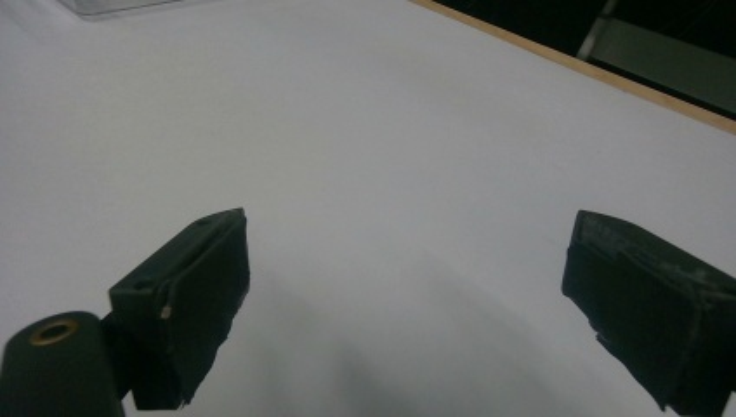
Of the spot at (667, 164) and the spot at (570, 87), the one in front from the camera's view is the spot at (667, 164).
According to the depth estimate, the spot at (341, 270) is 6.8 inches from the camera.
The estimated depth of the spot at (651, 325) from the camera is 2.7 inches.
